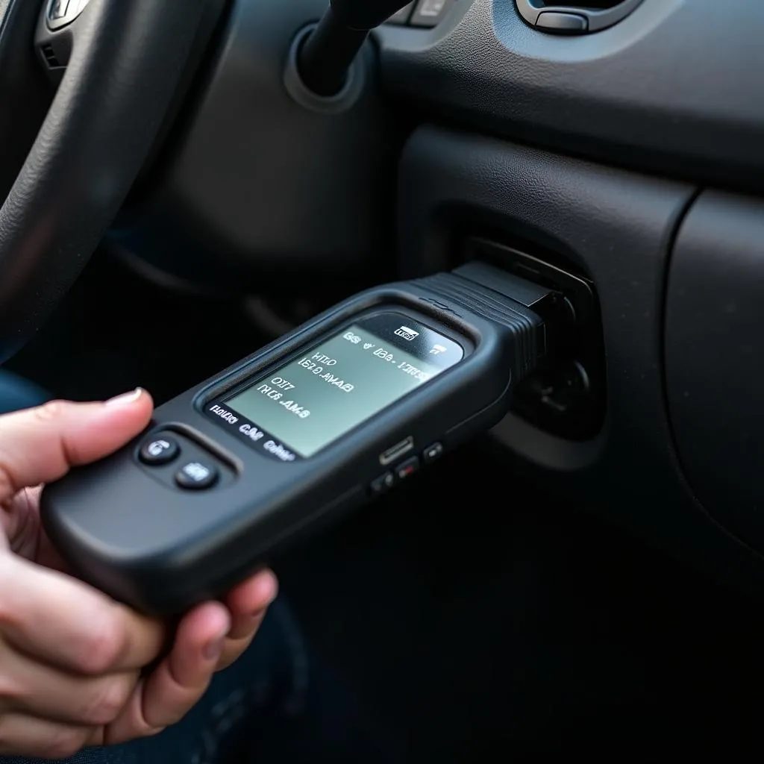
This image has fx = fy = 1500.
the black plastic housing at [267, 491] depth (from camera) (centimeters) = 41.6
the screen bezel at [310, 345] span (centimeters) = 8.4
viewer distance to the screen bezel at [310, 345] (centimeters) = 48.8
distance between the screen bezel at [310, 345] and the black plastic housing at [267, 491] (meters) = 0.084
